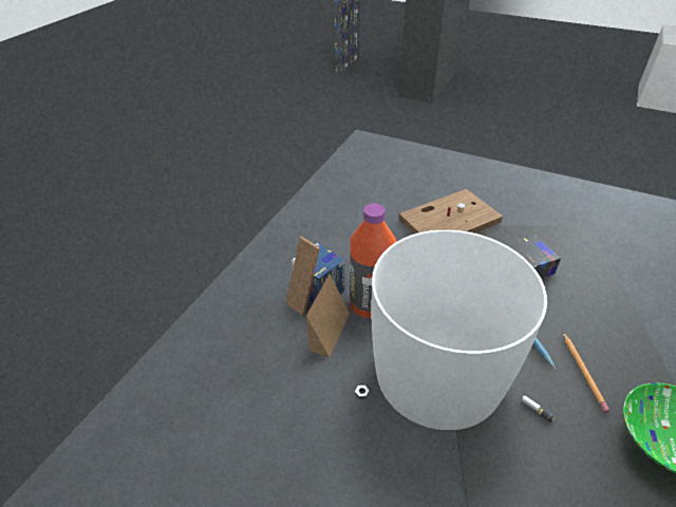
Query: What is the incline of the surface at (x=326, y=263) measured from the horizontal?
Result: 1 deg.
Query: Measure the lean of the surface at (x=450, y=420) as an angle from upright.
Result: 7 deg.
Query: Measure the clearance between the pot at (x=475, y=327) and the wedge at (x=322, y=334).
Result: 2.7 in.
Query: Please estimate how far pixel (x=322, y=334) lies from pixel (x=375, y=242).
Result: 6.1 in.
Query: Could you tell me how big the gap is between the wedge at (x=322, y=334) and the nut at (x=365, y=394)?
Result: 2.7 in.
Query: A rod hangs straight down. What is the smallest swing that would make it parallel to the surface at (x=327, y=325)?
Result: 22 deg.
